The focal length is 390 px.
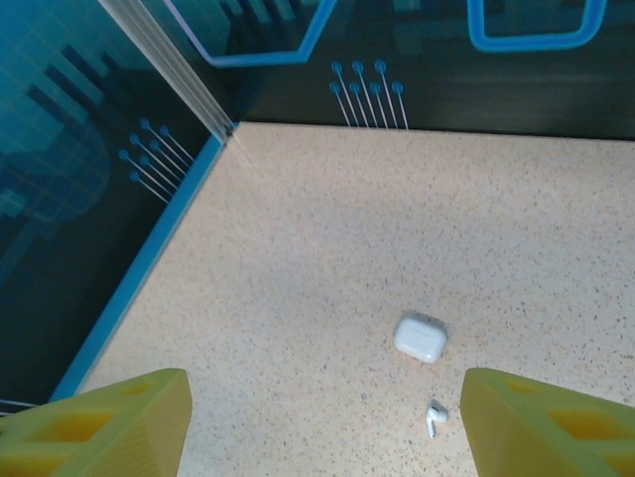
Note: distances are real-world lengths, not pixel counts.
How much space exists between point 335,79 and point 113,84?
38.8 centimetres

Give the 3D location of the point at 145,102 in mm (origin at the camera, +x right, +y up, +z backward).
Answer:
(-328, 263, -728)

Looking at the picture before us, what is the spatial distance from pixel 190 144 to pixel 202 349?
0.455m

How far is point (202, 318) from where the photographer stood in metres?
0.623

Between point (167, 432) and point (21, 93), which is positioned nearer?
point (167, 432)

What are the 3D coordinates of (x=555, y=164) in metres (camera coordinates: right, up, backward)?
(0.323, 0.107, -0.526)

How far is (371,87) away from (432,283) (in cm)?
32.1

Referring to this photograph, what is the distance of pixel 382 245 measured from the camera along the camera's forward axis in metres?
0.566

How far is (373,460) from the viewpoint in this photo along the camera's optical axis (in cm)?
43.7

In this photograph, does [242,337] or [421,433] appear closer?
[421,433]

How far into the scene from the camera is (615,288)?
0.429m

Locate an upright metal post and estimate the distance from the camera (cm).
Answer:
[169,61], 72.7 cm

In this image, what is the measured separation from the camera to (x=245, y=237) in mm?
674

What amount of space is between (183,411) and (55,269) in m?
0.694

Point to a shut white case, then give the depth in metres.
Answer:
(421, 337), 0.462 metres

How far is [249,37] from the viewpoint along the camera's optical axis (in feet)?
2.042

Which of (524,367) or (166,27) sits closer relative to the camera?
(524,367)

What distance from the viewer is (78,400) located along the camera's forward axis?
0.239 ft

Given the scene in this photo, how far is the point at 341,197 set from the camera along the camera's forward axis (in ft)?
2.093
